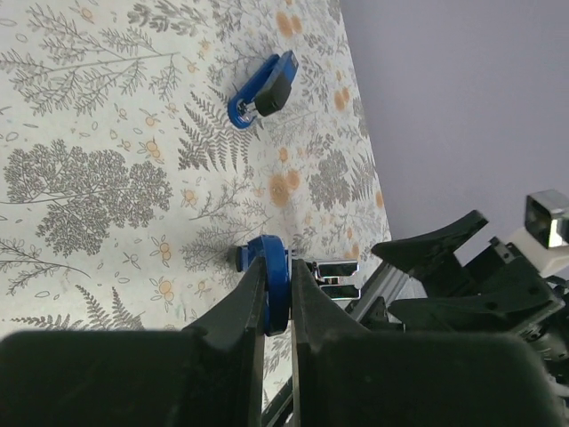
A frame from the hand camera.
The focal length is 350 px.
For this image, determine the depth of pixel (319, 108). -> about 593 millimetres
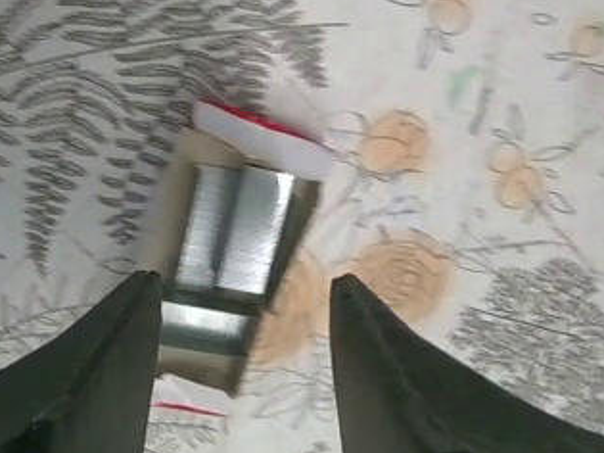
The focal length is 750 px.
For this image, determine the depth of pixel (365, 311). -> about 121 millimetres
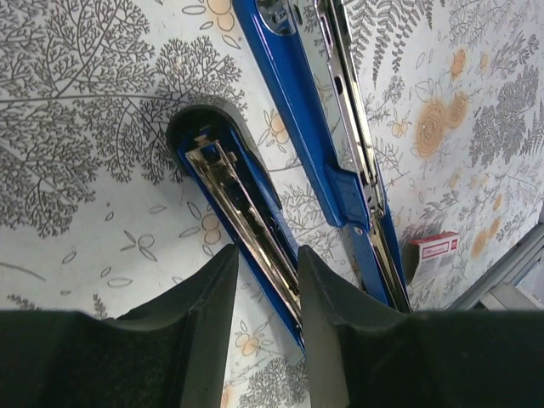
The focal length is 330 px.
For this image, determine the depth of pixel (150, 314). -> about 72 millimetres
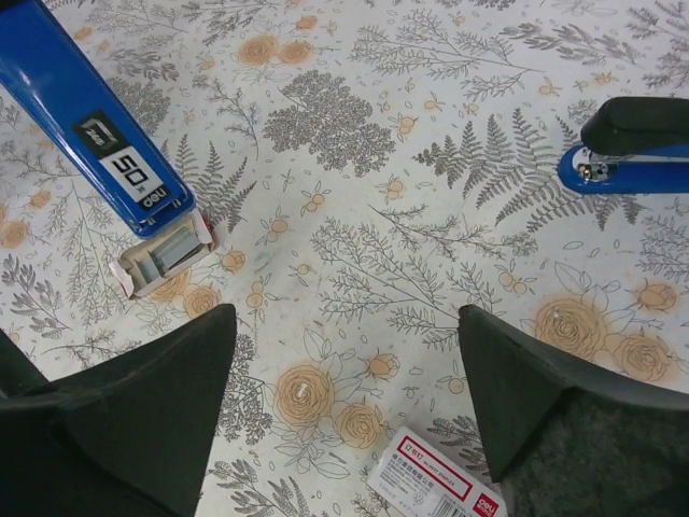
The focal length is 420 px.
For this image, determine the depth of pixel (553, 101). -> about 319 millimetres
